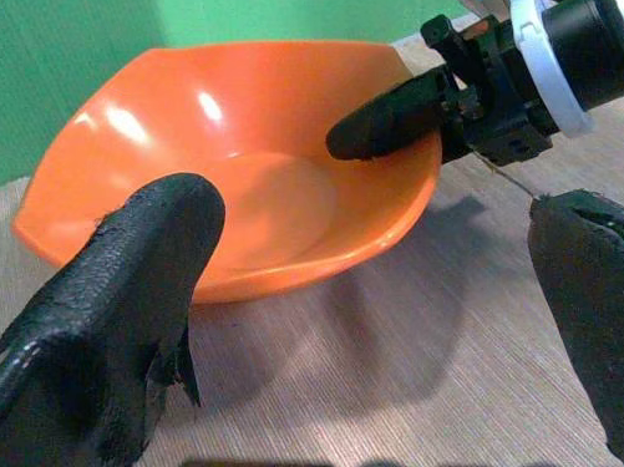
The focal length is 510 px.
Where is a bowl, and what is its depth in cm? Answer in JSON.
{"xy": [239, 115], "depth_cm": 31.5}
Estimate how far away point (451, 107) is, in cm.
21.3
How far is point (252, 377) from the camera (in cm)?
20.9
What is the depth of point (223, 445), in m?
0.19
